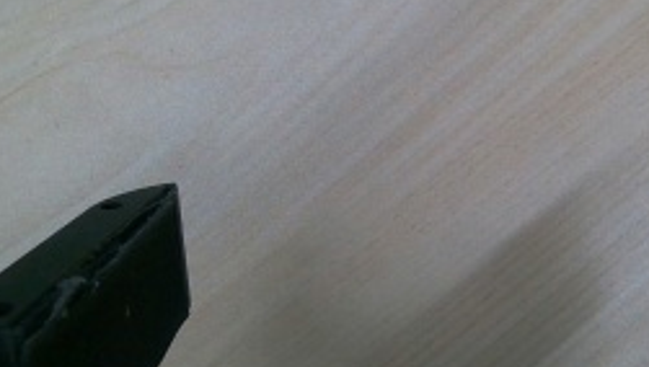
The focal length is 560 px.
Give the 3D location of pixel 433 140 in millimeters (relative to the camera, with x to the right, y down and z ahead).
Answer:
(25, -10, 126)

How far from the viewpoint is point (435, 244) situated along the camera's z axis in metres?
0.123

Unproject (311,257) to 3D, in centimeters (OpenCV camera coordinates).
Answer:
(-0.2, 1.6, 12.5)

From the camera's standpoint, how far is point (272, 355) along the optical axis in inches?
4.87

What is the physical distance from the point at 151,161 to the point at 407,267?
62mm

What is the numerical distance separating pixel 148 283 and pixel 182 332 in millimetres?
48

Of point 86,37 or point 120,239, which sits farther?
point 86,37

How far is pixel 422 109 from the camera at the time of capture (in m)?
0.127

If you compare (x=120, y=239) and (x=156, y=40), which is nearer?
(x=120, y=239)

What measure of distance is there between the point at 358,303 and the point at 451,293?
2.1 cm

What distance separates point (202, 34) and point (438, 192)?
65 mm

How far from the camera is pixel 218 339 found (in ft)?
0.412

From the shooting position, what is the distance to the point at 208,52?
0.134 m

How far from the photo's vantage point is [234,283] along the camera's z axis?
0.416 ft

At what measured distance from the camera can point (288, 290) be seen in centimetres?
12.5

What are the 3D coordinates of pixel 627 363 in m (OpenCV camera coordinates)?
(0.066, 0.039, 0.115)

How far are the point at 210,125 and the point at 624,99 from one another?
0.095 metres

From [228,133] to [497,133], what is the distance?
6.1 centimetres

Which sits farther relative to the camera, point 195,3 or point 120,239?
point 195,3

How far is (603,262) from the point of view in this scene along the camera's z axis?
0.118 meters

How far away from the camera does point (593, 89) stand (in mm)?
123
